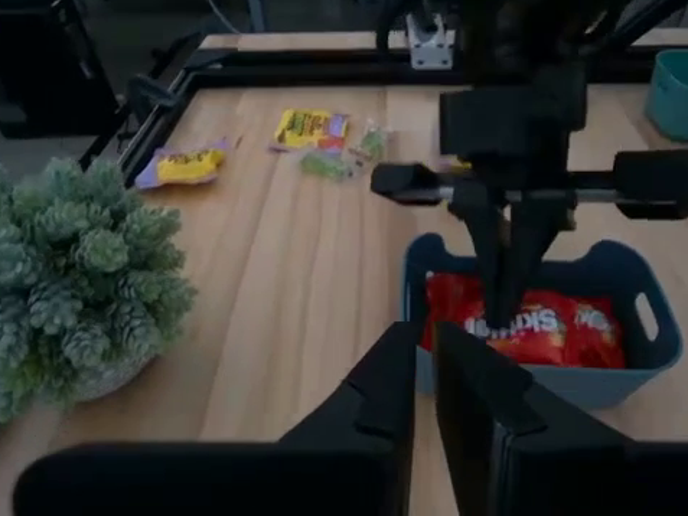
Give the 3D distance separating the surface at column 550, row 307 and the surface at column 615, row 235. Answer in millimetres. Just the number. 150
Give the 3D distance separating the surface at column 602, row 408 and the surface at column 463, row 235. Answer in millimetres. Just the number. 174
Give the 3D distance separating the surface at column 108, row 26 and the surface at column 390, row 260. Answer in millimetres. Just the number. 3464
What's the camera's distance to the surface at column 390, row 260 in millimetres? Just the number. 381
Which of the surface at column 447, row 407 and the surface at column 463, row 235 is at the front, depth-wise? surface at column 447, row 407
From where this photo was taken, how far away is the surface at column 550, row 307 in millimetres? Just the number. 286
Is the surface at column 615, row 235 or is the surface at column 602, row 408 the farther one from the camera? surface at column 615, row 235
